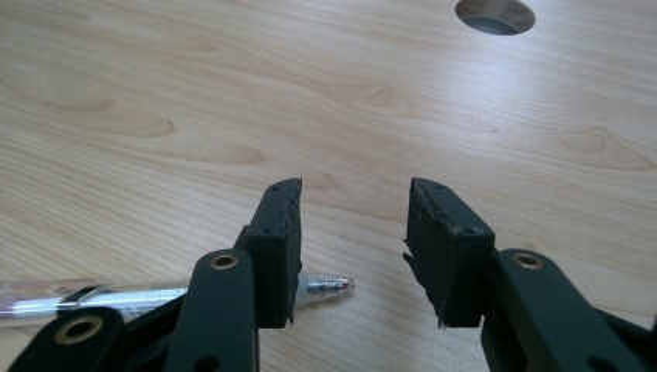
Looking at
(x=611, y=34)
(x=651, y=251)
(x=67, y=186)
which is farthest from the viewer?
(x=611, y=34)

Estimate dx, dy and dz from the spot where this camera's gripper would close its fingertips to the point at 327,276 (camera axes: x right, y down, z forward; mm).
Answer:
(-9, 26, 8)

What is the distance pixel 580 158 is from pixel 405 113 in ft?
0.265

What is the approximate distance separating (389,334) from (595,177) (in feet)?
0.374

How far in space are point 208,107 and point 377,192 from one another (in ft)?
0.320

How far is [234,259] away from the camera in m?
0.068

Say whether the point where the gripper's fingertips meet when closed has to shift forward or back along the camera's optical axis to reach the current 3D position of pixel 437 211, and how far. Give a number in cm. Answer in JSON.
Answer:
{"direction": "back", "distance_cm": 3.1}

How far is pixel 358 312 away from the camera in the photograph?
116 millimetres

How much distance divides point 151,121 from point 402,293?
0.143 meters

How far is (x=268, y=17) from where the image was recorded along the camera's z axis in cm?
21.7

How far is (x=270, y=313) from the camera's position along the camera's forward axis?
7.5cm

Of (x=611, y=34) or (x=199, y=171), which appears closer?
(x=199, y=171)

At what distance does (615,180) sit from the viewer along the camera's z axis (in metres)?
0.144

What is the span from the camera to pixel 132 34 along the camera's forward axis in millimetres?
209

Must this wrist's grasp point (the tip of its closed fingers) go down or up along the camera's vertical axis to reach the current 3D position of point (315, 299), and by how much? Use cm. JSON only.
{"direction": "down", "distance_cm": 3.3}

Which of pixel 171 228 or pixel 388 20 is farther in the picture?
pixel 388 20

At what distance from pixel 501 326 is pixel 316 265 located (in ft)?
0.229

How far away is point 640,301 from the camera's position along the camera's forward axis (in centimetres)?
11.7

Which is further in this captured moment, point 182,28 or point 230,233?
point 182,28

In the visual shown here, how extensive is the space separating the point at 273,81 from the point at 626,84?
0.187m

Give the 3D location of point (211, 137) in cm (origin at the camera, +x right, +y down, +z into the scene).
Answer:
(-5.6, -2.3, 16.1)

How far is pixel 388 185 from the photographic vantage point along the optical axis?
145 mm

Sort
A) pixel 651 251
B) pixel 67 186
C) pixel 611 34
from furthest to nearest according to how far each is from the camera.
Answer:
pixel 611 34 → pixel 67 186 → pixel 651 251

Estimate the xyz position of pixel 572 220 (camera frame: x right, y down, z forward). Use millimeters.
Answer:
(98, 14, 134)

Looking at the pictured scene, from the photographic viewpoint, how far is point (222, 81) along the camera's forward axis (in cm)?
18.3

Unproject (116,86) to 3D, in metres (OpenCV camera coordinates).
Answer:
(-0.115, -0.055, 0.183)

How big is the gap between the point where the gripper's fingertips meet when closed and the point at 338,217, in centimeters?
2.5
